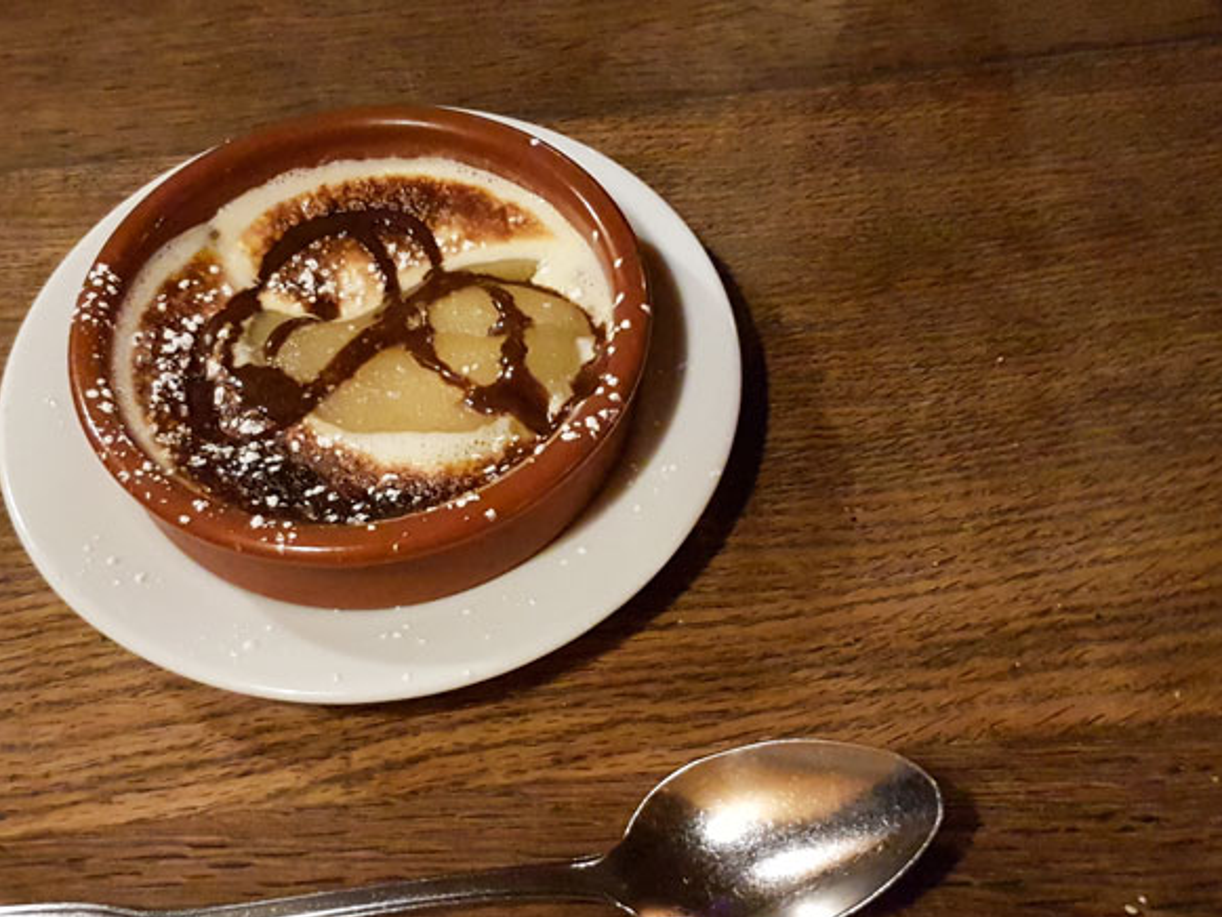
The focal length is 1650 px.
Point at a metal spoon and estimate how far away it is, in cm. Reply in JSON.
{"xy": [665, 875], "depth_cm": 29.8}
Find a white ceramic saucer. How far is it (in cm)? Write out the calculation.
Pixel: (406, 636)
Endpoints: (34, 560), (728, 446)
Size in pixels = √((728 - 34)² + (560 - 446)²) = 703 px
Actual size ≈ 13.7 cm
Distance = focal length · actual size / size in pixels = 1650 · 13.7 / 703 = 32.2 cm
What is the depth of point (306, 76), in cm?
43.0
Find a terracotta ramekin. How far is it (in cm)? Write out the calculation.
Pixel: (423, 533)
Endpoints: (74, 394), (646, 352)
Size in pixels = √((646 - 74)² + (394 - 352)²) = 574 px
Actual size ≈ 10.9 cm
Distance = focal length · actual size / size in pixels = 1650 · 10.9 / 574 = 31.3 cm
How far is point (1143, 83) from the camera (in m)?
0.41
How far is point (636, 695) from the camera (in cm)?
32.3
